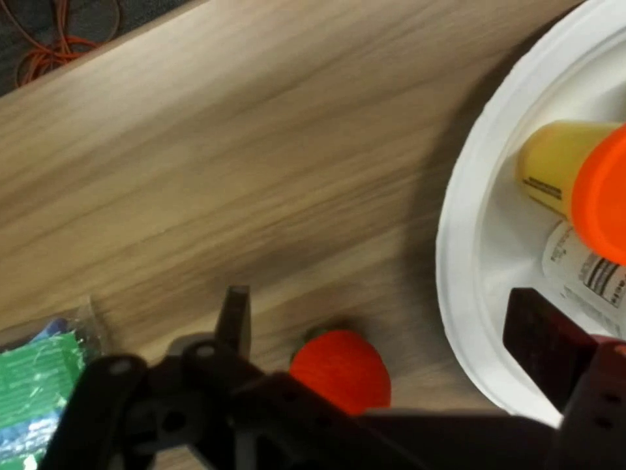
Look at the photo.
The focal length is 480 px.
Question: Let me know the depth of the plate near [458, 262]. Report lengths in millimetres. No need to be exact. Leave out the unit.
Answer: 204

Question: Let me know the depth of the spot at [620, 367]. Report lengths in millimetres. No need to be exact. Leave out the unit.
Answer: 112

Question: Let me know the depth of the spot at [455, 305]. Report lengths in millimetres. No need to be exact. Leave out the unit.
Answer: 212

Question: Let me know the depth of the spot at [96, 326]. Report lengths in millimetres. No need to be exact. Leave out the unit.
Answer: 215

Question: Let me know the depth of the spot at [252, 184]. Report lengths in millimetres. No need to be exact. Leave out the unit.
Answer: 202

